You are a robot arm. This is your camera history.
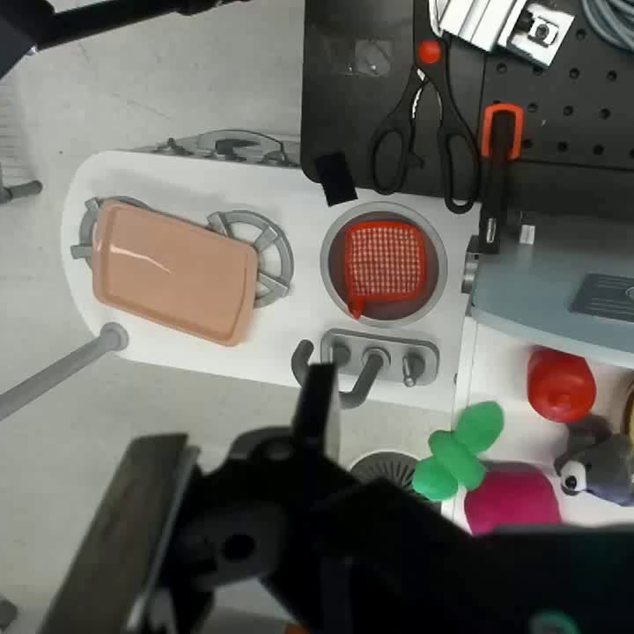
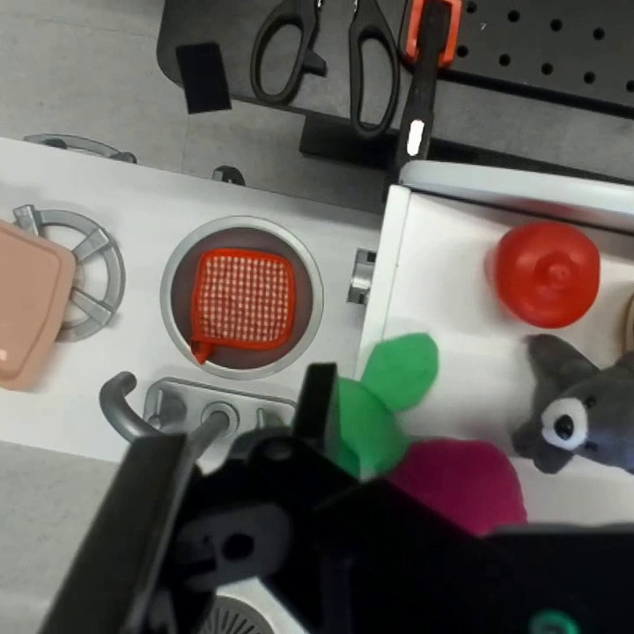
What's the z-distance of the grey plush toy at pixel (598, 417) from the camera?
9.0 inches.

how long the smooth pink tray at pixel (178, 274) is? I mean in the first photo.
8.9 inches.

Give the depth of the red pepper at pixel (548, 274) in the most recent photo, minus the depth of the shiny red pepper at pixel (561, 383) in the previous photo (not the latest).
-5.5 inches.

